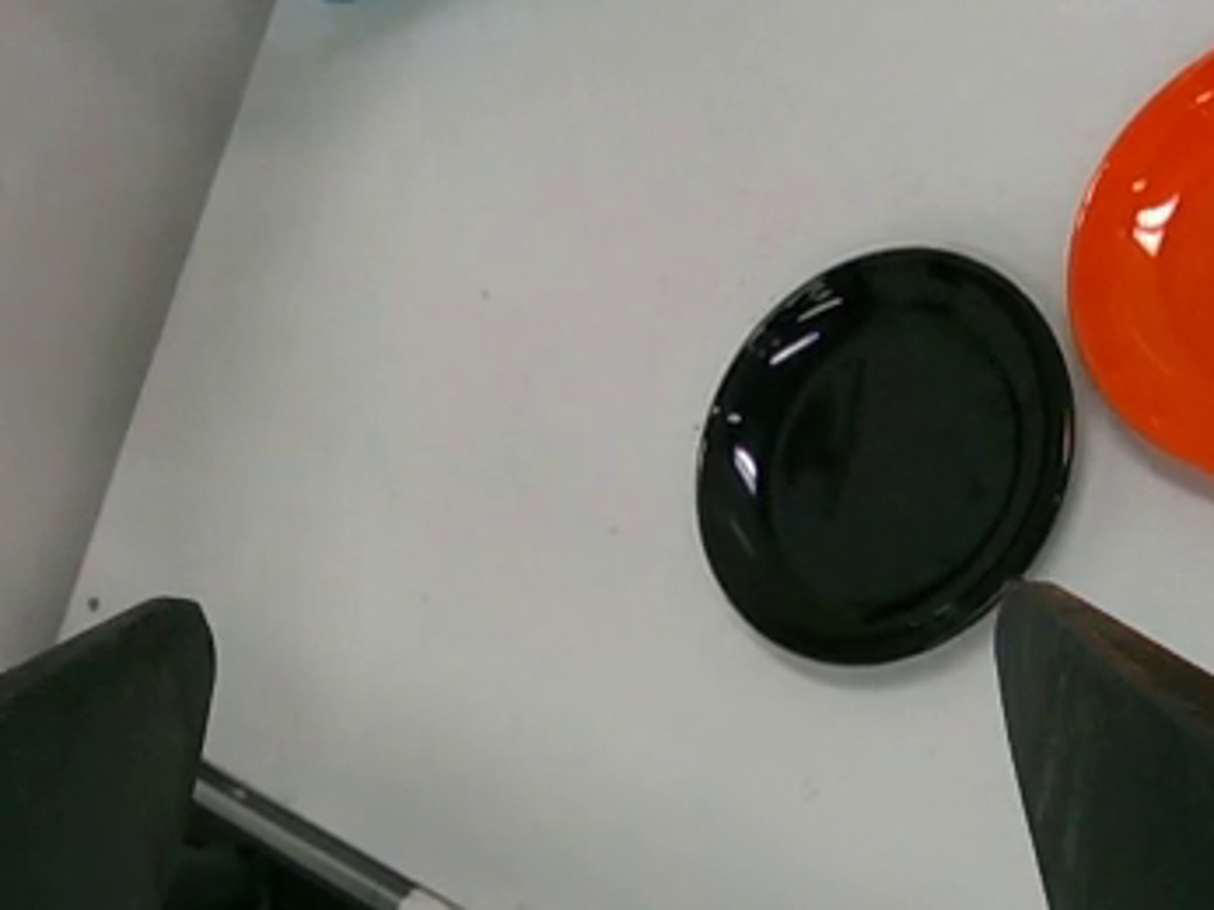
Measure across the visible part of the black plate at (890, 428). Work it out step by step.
Physical size ≈ 14.9 cm
Edges: (735, 606), (1034, 306)
Apparent size = √((1034 - 735)² + (606 - 306)²) = 424 px
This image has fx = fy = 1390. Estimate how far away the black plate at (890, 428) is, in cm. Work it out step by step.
Depth = focal length × physical size / apparent size = 1390 × 14.9 / 424 = 48.8 cm
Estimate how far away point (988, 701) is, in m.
0.446
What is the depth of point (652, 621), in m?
0.546
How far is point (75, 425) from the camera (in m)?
0.869
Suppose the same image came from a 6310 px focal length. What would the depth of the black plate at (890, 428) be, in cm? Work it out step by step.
Depth = focal length × physical size / apparent size = 6310 × 14.9 / 424 = 221.7 cm
